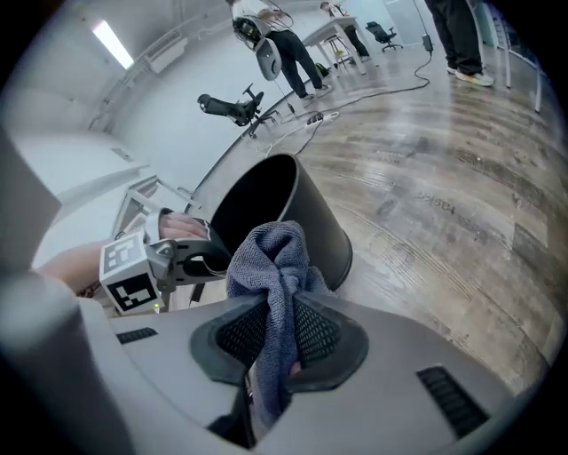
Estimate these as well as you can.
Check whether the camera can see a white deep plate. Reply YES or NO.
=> NO.
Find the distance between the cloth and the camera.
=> 11 cm.
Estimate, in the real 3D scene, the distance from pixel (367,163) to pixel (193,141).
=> 359 cm.
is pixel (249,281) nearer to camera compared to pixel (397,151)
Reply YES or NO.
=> YES.
